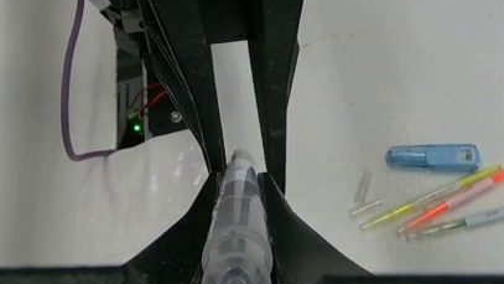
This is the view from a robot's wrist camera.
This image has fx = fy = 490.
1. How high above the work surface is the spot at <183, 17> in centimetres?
35.9
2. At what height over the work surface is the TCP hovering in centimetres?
33.8
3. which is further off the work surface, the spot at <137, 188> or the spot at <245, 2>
spot at <245, 2>
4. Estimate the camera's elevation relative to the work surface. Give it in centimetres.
47.4
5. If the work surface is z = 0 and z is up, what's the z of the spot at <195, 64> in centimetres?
34.7
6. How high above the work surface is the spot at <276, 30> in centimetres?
34.7
